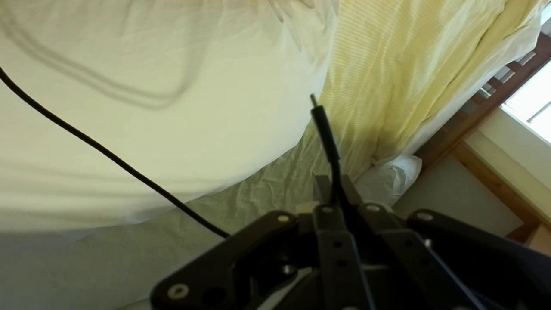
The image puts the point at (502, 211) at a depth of 159 centimetres.
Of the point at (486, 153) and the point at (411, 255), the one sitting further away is the point at (486, 153).
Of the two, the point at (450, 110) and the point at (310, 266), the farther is the point at (450, 110).
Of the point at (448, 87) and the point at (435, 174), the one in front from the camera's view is the point at (448, 87).
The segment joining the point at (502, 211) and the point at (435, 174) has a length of 36 centimetres.
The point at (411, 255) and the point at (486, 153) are 189 centimetres apart.
